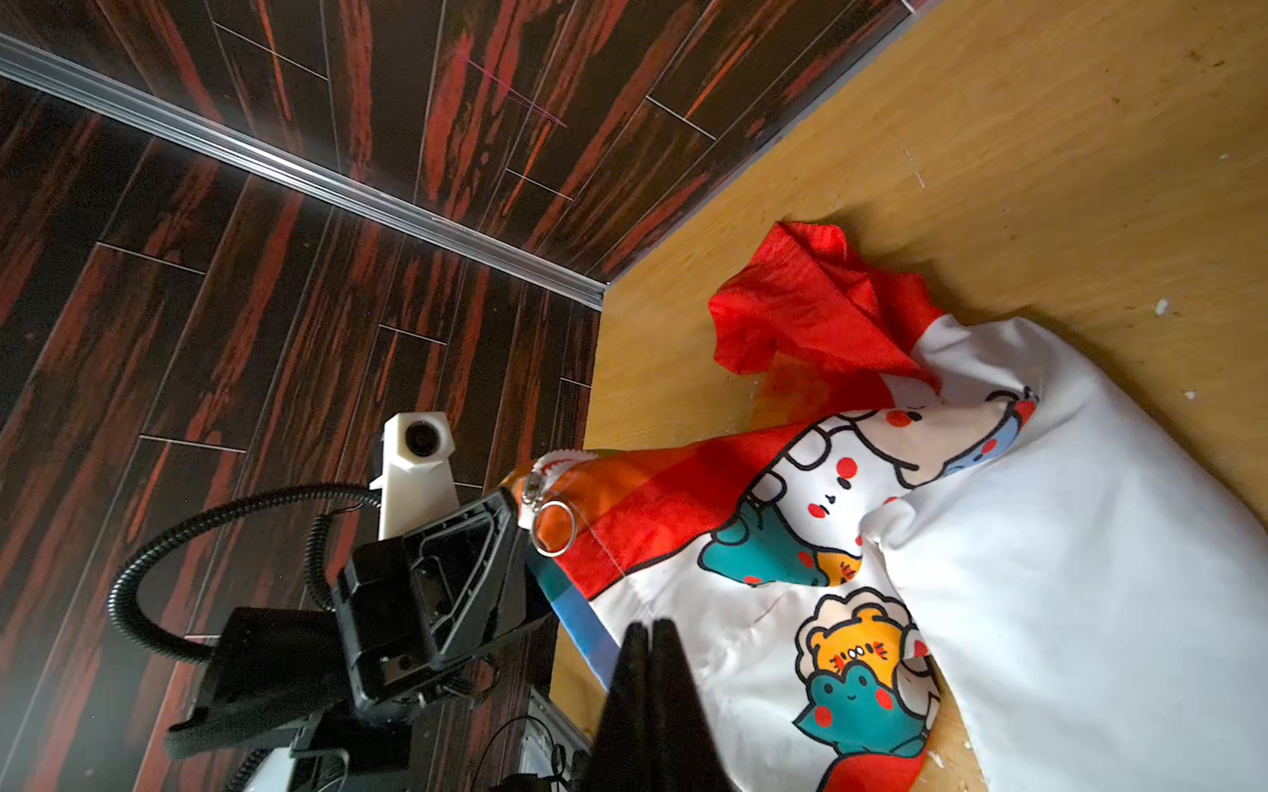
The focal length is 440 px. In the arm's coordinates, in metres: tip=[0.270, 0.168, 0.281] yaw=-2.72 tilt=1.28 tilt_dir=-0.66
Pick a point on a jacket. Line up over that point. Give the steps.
Jacket: pixel (857, 480)
Going straight down, the gripper lands at: (1091, 655)
Gap right in the picture ≈ -0.042 m
Gap up in the picture ≈ 0.078 m
Picture right, in the arm's axes = (cos(yaw), sin(yaw)) = (cos(-2.72), sin(-2.72)) = (-0.912, -0.409)
Picture up, in the arm's axes = (-sin(yaw), cos(yaw)) = (0.409, -0.912)
Move = gap right × picture right + gap up × picture up = -0.042 × (-0.912, -0.409) + 0.078 × (0.409, -0.912) = (0.070, -0.054) m
New position = tip + move = (0.270, 0.168) + (0.070, -0.054) = (0.340, 0.114) m
Length of the move = √(0.070² + (-0.054)²) = 0.088 m
Lined up before the move (within 0.02 m)? 0.088 ≥ 0.02, so no
